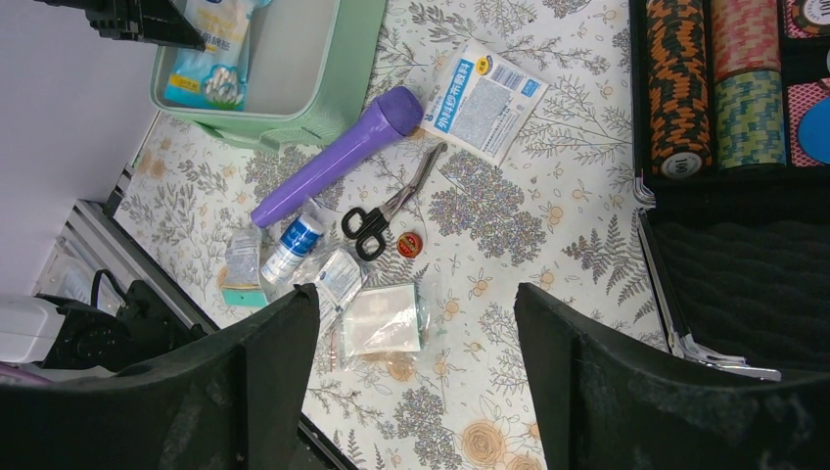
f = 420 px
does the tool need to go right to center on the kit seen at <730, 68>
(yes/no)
Yes

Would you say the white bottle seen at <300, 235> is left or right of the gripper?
For the white bottle seen at <300, 235>, it's left.

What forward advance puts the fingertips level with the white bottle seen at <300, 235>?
Around 216 mm forward.

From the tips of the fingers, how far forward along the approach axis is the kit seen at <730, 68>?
Estimated 211 mm.

